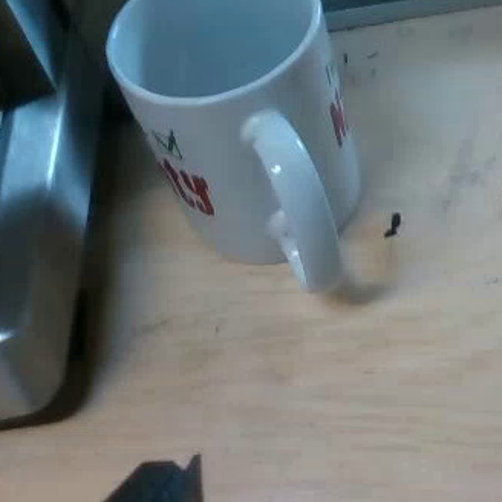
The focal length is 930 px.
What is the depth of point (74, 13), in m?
0.41
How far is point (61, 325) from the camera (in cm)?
36.2
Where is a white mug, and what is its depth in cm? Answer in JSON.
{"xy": [237, 100], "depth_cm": 32.0}
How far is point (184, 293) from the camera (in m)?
0.40
